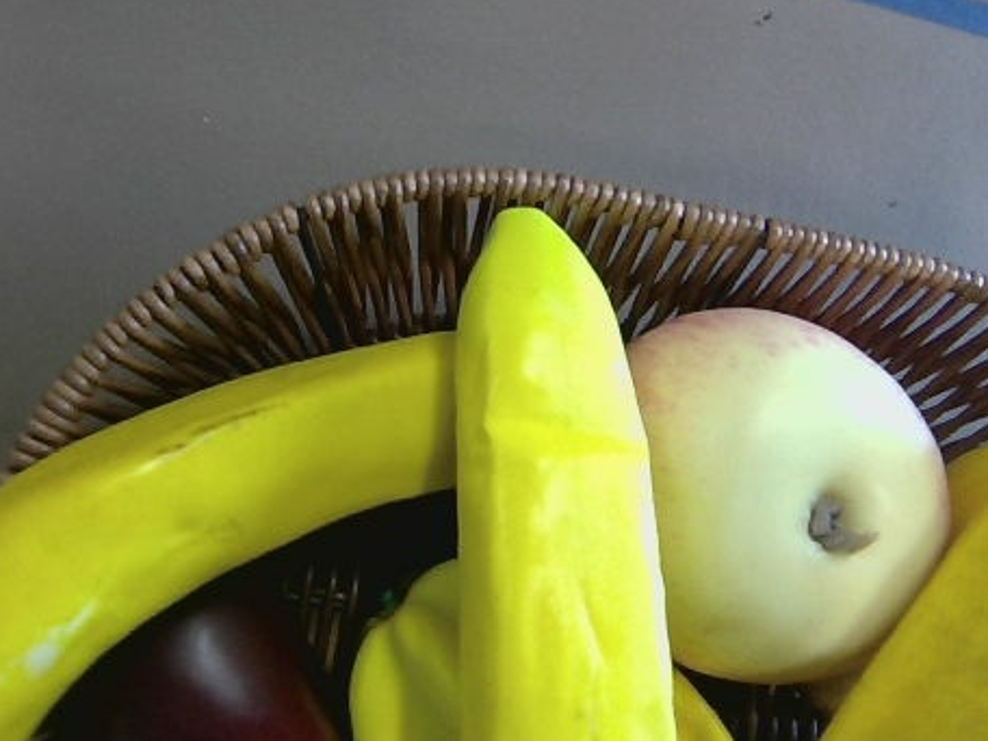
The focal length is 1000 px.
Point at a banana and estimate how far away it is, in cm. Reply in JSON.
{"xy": [570, 739], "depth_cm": 15.7}
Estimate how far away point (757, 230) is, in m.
0.23
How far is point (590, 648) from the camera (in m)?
0.16
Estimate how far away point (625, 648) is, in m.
0.16
